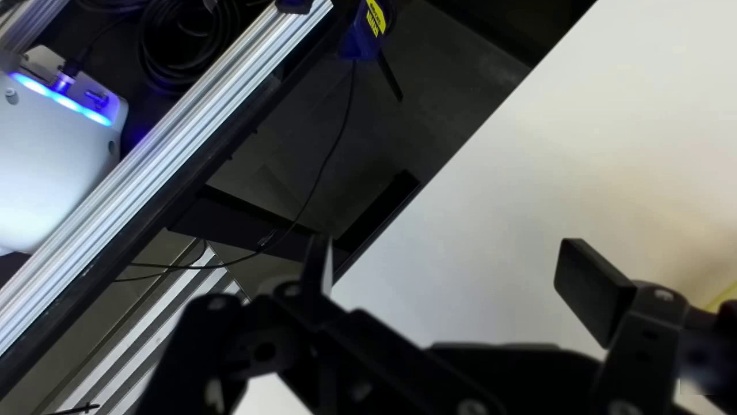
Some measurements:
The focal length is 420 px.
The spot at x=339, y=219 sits 135.0 cm from the camera.
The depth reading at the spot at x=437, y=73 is 136.8 cm.
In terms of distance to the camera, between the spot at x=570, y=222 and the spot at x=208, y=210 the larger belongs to the spot at x=208, y=210.
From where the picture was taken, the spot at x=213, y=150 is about 48.1 cm away.
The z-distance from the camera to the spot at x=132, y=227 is 47.8 cm.
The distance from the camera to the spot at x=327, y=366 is 9.5 cm.
